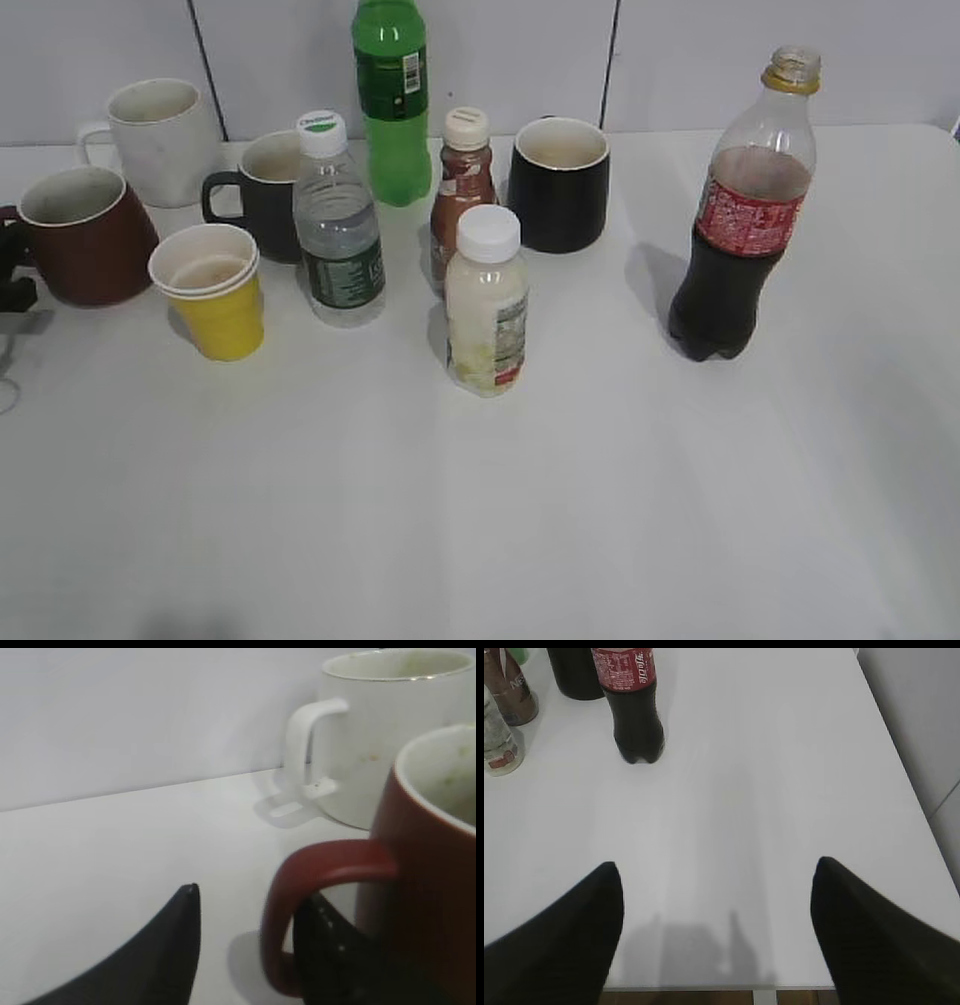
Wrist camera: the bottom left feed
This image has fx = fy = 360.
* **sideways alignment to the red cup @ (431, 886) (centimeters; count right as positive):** +4.3
